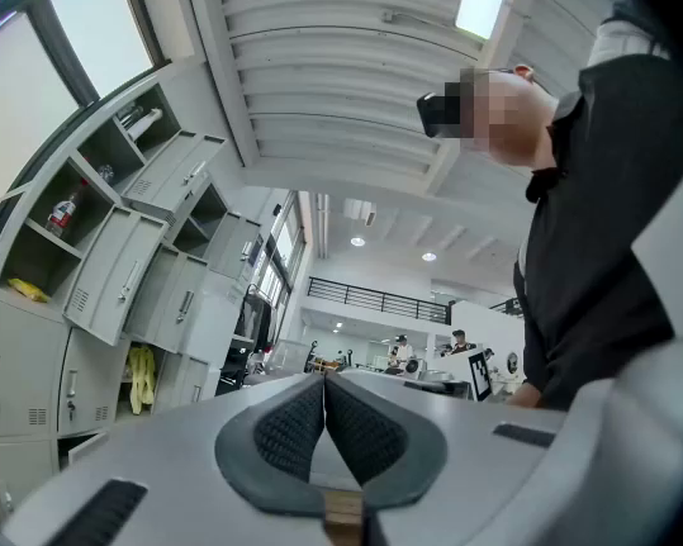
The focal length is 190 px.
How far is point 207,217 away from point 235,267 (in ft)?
1.478

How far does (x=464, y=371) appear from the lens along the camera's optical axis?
17.4cm

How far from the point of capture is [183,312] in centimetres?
64.3

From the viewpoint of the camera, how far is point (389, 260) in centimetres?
534.7

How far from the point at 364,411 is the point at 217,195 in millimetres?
1322

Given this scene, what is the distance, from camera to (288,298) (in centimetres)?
442.6

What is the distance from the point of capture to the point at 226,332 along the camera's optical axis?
125.8 cm

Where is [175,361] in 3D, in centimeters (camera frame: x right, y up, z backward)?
(-88.2, -46.9, -74.4)

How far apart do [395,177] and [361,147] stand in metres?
0.457

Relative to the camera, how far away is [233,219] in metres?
1.146

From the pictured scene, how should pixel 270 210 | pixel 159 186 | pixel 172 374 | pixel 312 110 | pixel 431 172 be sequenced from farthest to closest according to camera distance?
pixel 270 210, pixel 431 172, pixel 312 110, pixel 172 374, pixel 159 186

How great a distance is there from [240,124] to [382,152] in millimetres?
1386

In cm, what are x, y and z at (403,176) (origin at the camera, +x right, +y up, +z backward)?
(65.0, 99.9, -185.5)

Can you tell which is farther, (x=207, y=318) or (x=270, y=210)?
(x=270, y=210)

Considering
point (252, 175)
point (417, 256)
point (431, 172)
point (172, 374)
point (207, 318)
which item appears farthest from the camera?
point (417, 256)

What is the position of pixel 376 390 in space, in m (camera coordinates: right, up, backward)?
(0.018, -0.057, -0.083)

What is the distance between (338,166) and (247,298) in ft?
6.719

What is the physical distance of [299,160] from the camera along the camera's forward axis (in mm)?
1904

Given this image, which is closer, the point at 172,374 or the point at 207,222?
the point at 172,374

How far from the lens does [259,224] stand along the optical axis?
4.010ft

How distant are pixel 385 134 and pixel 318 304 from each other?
12.547 feet

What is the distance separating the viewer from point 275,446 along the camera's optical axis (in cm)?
5.7

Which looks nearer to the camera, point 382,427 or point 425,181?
point 382,427
